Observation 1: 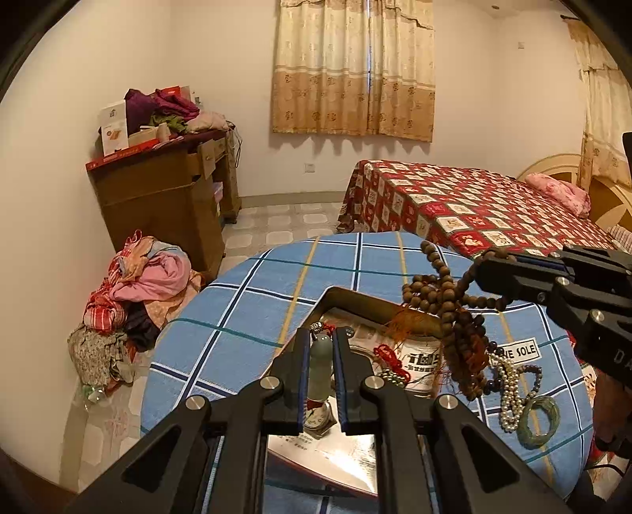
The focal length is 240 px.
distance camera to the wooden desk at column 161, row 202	91.9 cm
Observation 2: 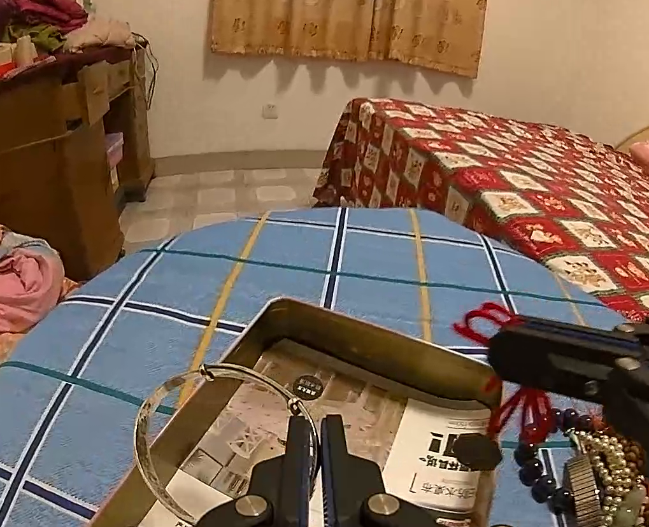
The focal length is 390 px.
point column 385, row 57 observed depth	189.2 cm
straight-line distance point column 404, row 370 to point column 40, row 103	104.7 cm
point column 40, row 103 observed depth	74.5 cm
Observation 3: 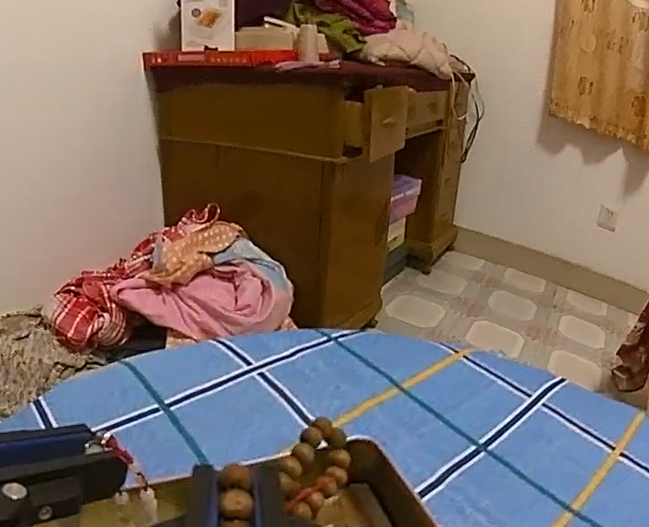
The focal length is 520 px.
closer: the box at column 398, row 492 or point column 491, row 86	the box at column 398, row 492
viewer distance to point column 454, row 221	228.0 cm
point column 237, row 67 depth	117.8 cm
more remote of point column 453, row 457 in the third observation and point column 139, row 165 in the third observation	point column 139, row 165 in the third observation
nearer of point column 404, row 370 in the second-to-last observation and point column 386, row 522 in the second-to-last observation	point column 386, row 522 in the second-to-last observation
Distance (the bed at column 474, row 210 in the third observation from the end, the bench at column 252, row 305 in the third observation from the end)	74.4 cm
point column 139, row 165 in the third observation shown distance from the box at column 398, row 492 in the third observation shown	129.3 cm
